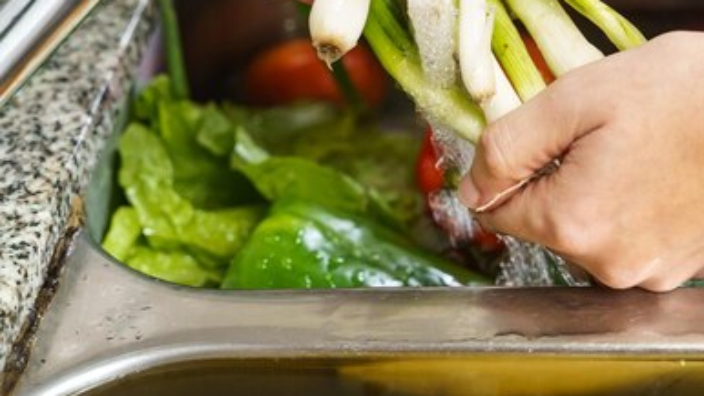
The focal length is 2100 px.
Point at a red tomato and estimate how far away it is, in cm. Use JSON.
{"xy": [309, 75], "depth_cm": 110.4}
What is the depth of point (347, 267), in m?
0.921
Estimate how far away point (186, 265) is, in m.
0.954
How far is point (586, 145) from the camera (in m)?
0.825
